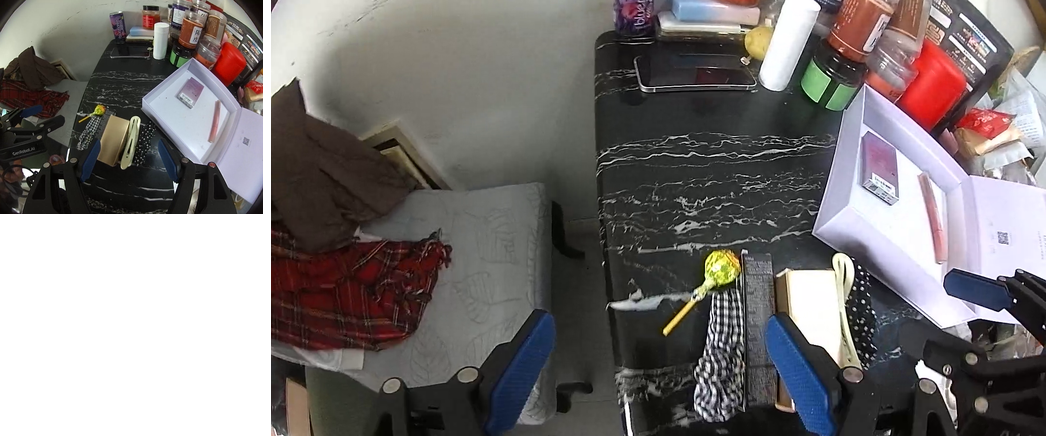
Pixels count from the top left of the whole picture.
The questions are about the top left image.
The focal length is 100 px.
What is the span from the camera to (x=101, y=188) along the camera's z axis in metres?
0.190

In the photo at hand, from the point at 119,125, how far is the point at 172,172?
146mm

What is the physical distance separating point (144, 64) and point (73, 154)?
1.131ft

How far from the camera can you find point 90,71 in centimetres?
67.6

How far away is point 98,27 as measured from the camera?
34.2cm

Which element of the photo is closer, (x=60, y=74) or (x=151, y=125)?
(x=151, y=125)

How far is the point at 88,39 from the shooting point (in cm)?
40.8

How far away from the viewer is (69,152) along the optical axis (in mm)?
230

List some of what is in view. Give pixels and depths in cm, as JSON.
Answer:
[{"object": "checked scrunchie", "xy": [89, 131], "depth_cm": 21.8}, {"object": "purple can", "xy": [118, 26], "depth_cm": 29.9}, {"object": "cream hair clip", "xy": [131, 141], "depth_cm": 20.8}, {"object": "pink carton", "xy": [191, 92], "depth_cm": 23.0}, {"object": "polka-dot scrunchie", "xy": [144, 143], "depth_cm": 19.8}, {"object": "gold box", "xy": [113, 140], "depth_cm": 19.3}]

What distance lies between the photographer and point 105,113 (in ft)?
0.777

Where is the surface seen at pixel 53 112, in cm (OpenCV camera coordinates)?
(-55.5, 0.3, 58.5)

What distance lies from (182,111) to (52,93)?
820 millimetres

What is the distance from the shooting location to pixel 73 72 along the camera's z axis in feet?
2.299

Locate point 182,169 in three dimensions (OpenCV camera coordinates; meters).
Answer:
(0.044, 0.048, 0.067)

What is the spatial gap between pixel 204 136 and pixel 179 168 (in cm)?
20.3

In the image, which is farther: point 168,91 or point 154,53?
point 154,53

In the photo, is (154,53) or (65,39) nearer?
(154,53)

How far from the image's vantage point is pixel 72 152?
0.753 feet
